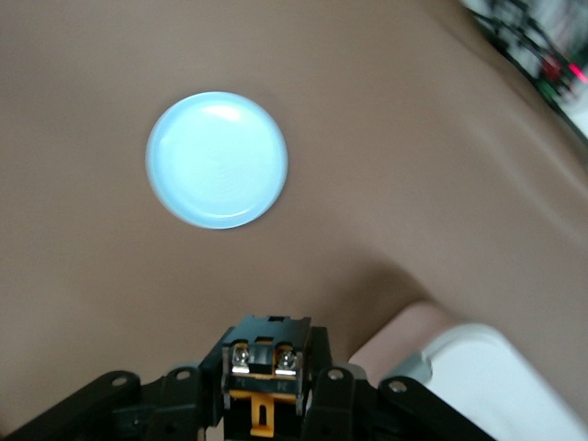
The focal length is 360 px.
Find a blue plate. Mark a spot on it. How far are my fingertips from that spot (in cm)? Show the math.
Where the fingertips would meet: at (274, 359), depth ≈ 16.4 cm
Blue plate: at (217, 159), depth ≈ 50.1 cm
Ahead = object depth - fingertip depth = 50.1 - 16.4 = 33.7 cm
Right of the fingertips ≈ -10.2 cm
Down from the fingertips ≈ -15.4 cm
Total distance = √(ahead² + right² + down²) = √(33.7² + (-10.2)² + (-15.4)²) = 38.4 cm
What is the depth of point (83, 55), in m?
0.465
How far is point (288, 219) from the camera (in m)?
0.531
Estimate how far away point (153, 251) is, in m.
0.524
